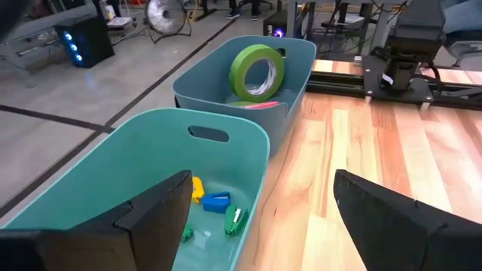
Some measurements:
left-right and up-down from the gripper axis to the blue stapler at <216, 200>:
left: 5 centimeters, down: 13 centimeters
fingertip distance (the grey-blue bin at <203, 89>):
37 centimeters
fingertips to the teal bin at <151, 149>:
27 centimeters
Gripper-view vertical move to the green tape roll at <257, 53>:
up
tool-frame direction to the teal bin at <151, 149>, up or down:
down
